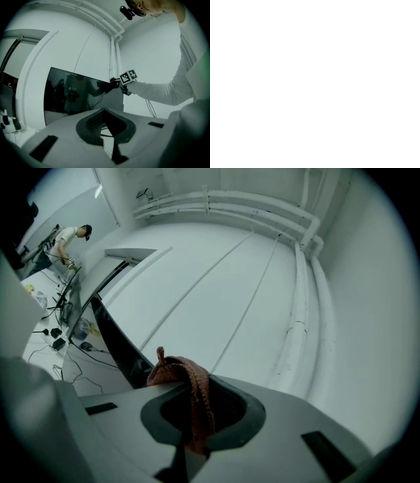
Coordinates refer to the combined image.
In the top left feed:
The camera is separated from the spot at (131, 65) by 95 centimetres.
From the lens, the dark screen at pixel (78, 95) is about 25 centimetres away.
The depth of the spot at (85, 101) is 27 centimetres.
Straight-line distance, the spot at (90, 107) to the dark screen at pixel (78, 95): 11 centimetres.
